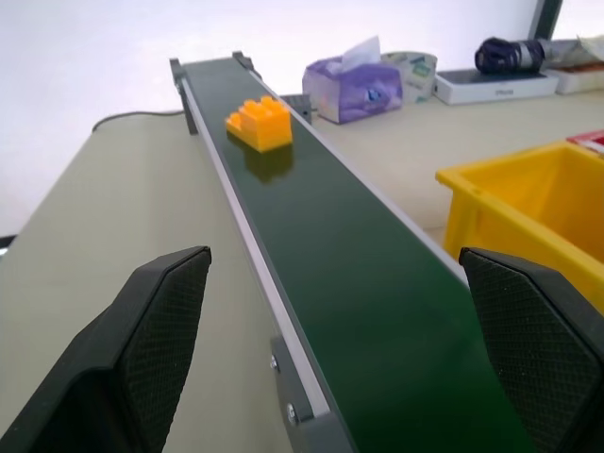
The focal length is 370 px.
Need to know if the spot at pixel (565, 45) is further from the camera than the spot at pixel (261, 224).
Yep
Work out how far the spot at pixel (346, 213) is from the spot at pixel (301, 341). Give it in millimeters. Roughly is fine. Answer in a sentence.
The straight-line distance between the spot at pixel (346, 213) and the spot at pixel (301, 341) is 91 mm.
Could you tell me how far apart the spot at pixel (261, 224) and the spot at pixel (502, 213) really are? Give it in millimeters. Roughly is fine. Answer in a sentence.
Between the spot at pixel (261, 224) and the spot at pixel (502, 213), the distance is 132 mm.
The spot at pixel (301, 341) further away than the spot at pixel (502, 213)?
Nope
